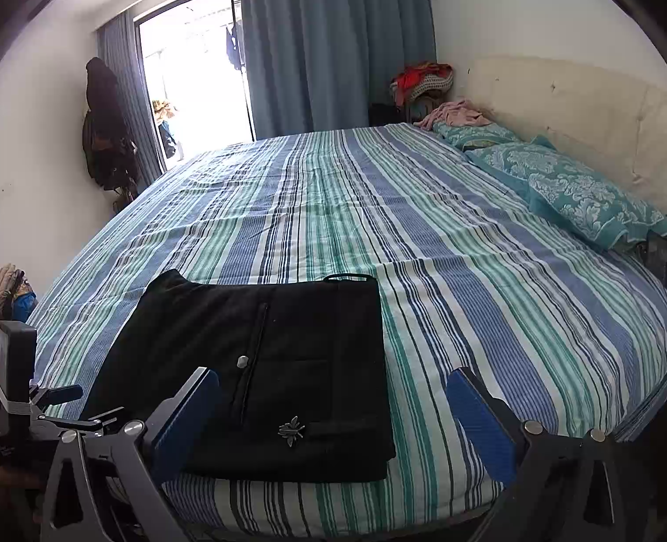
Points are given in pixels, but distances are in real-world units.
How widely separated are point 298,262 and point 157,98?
3.346 meters

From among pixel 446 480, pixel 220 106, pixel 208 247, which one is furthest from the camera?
pixel 220 106

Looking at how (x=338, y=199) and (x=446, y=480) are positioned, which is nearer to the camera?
(x=446, y=480)

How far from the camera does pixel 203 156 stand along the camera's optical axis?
58.02 inches

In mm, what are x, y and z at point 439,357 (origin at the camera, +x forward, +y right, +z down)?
(257, 113, 90)

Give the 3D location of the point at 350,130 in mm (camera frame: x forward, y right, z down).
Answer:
(1554, 111, -903)

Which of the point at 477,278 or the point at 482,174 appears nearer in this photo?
the point at 477,278

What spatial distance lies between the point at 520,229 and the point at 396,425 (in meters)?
0.496

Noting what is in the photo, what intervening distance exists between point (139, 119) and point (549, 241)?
10.497 ft

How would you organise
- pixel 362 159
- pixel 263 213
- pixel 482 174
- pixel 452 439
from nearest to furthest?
pixel 452 439 < pixel 263 213 < pixel 482 174 < pixel 362 159

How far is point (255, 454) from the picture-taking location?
0.524 ft

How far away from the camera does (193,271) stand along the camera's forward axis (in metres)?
0.434

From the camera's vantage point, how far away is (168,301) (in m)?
0.292

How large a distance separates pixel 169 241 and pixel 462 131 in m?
1.309

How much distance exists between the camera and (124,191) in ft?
6.387

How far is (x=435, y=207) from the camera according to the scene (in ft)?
1.911

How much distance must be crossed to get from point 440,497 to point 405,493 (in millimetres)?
30

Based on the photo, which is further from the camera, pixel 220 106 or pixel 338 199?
pixel 220 106

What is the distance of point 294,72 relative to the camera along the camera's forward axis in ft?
6.357

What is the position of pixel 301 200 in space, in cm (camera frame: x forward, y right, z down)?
(67.0, -8.2, -18.1)

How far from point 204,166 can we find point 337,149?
683 millimetres

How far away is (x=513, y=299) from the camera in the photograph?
1.030 feet

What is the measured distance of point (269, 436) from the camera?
169 millimetres
